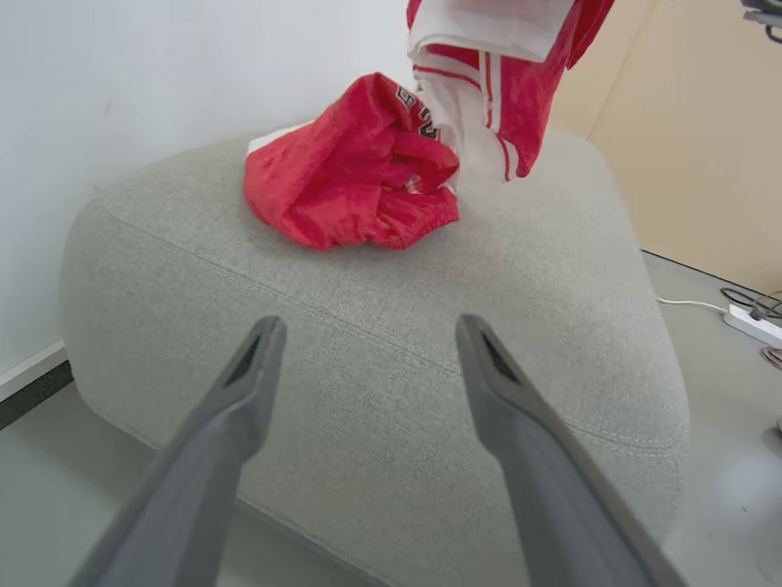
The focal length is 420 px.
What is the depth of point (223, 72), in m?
0.618
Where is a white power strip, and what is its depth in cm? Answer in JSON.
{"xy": [759, 329], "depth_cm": 109.6}
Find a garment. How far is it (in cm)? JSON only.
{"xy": [345, 180], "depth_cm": 31.8}
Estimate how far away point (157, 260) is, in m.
0.327
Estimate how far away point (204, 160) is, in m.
0.406
